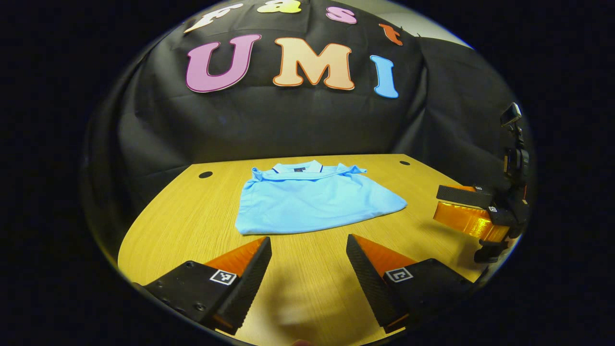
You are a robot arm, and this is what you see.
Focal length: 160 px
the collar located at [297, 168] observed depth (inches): 20
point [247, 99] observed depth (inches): 19
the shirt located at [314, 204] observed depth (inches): 12
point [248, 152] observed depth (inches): 23
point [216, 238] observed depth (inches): 8
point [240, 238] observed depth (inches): 9
